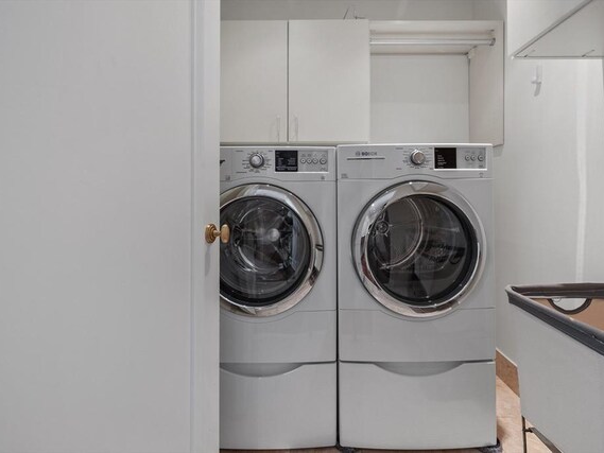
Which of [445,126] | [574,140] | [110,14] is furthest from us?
[445,126]

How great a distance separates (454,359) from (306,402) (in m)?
0.64

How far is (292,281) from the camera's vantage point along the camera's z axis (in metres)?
1.59

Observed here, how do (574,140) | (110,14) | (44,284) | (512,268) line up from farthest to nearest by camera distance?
(512,268) → (574,140) → (110,14) → (44,284)

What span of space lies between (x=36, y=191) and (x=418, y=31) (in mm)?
2456

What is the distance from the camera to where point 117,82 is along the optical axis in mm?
577

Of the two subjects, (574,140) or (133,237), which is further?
(574,140)

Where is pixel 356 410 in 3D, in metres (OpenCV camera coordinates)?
(0.23, 0.76, 1.57)

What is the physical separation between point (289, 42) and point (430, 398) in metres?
2.03

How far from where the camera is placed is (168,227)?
0.76 meters

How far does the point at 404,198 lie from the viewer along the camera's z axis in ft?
5.12

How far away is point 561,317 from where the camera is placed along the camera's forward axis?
89 cm

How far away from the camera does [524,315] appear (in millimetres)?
1093

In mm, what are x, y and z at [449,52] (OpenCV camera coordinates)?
(1019, -1200, 2579)

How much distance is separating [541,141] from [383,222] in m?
0.94

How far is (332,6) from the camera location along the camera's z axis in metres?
2.67

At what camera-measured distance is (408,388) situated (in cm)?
156

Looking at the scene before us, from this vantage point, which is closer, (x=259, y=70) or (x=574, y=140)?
(x=574, y=140)

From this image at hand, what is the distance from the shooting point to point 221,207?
1.56m

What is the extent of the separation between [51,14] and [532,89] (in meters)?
2.08

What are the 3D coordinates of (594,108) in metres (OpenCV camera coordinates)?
(1.14, -0.46, 1.43)

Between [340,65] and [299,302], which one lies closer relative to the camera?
[299,302]

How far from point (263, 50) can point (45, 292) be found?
2.13 m
